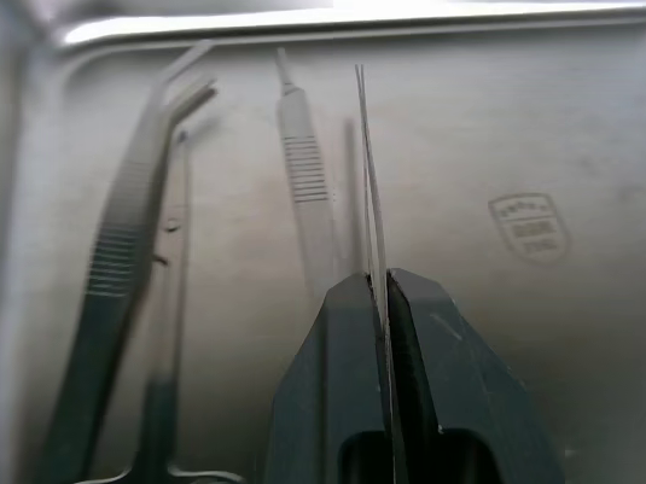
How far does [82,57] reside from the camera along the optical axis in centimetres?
14.6

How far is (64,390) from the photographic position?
0.089 m

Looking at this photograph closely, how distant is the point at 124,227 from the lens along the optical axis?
105mm

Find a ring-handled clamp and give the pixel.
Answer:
[166, 348]

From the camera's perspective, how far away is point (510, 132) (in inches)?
5.76

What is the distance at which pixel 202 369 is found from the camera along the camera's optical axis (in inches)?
3.94

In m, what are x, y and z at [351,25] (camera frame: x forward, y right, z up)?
(0.166, 0.010, 0.076)

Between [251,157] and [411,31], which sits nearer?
[251,157]

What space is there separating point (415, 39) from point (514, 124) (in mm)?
48

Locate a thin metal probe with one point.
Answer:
(366,155)

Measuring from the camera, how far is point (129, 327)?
0.098 m

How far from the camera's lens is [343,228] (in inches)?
4.71

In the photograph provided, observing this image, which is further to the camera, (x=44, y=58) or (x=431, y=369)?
(x=44, y=58)

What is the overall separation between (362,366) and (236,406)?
0.133 ft

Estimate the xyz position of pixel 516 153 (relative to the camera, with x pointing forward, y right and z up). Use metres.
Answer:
(0.141, 0.058, 0.027)

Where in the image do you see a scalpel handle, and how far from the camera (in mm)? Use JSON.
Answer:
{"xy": [300, 173], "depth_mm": 129}

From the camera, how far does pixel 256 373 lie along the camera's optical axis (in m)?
0.100

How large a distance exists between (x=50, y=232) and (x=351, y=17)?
12.1 centimetres

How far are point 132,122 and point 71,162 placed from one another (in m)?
0.020
